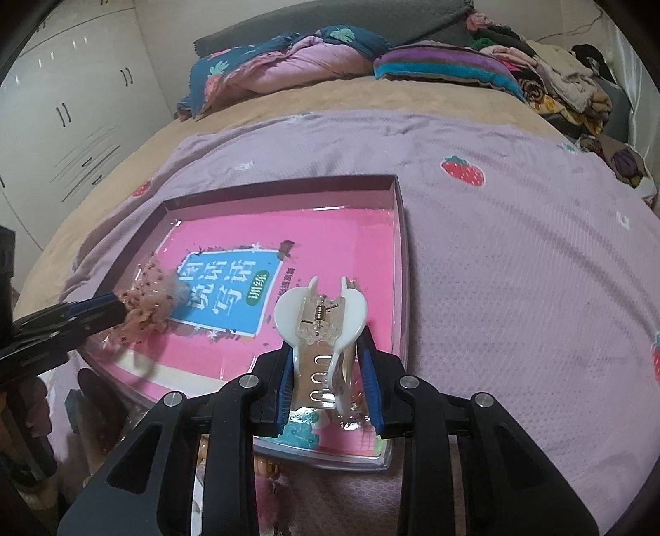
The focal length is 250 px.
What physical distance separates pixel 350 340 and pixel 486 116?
2.004 feet

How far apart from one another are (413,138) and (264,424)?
397 millimetres

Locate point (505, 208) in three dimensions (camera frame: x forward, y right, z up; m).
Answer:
(0.207, 0.182, 0.064)

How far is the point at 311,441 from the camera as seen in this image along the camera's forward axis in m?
0.123

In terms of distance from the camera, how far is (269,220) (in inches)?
10.28

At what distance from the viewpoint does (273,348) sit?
0.166 m

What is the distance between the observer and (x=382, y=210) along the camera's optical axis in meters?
0.240

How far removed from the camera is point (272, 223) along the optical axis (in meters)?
0.258

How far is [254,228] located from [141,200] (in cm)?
31.9

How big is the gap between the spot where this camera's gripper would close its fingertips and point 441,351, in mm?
74

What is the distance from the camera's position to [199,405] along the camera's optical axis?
69 mm

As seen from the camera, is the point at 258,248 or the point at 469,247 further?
the point at 258,248

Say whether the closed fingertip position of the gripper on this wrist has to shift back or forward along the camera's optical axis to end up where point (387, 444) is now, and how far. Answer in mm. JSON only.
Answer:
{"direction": "back", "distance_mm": 39}

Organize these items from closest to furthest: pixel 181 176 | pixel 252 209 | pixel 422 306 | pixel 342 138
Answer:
pixel 422 306, pixel 252 209, pixel 342 138, pixel 181 176

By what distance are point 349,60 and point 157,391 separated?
4.056 ft

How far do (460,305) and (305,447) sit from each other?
5.39 inches

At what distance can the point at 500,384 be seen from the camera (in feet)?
0.384

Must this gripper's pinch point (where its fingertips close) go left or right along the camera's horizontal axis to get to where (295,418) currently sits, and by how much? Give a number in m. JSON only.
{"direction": "left", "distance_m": 0.021}

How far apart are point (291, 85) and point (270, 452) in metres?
1.230

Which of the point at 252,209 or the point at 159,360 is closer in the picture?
the point at 159,360

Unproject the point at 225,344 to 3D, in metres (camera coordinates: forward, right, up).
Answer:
(0.173, -0.077, -0.055)

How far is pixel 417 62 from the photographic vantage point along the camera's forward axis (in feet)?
2.201

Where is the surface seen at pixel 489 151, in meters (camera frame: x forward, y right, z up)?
(0.289, 0.241, 0.178)

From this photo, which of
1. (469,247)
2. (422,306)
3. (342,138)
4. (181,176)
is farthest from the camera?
(181,176)

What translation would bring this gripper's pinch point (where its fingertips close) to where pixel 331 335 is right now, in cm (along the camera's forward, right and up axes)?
(-2.4, 0.0, 0.9)

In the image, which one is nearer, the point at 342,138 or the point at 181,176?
the point at 342,138

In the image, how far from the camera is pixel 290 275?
20.4 centimetres
